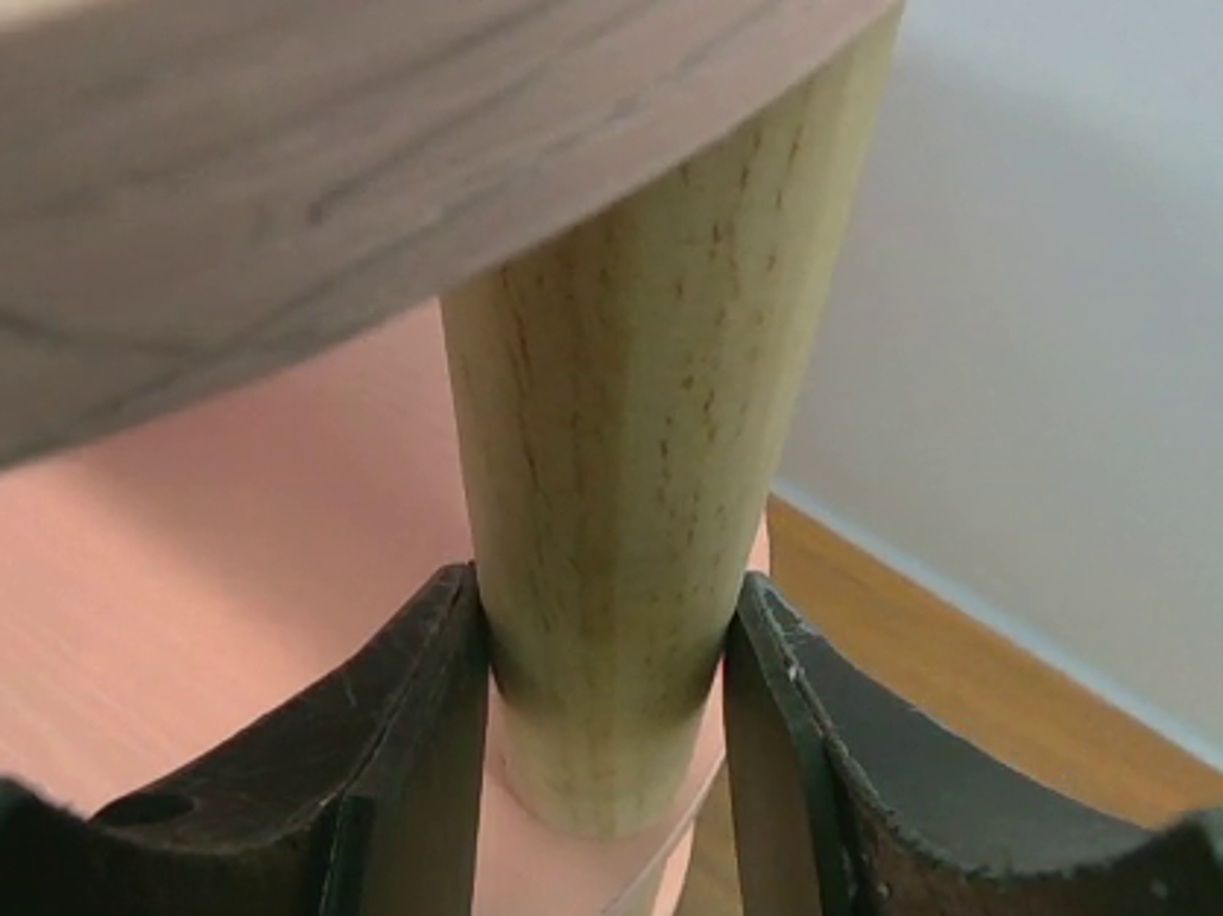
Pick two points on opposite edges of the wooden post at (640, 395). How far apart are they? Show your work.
Actual size: about 3.0 cm
Endpoints: (448, 338), (782, 437)
Size in pixels = sqrt((782 - 448)^2 + (437 - 338)^2) = 348 px
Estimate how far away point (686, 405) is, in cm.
8.9
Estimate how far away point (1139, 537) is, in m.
0.34
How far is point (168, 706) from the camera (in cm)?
18.3
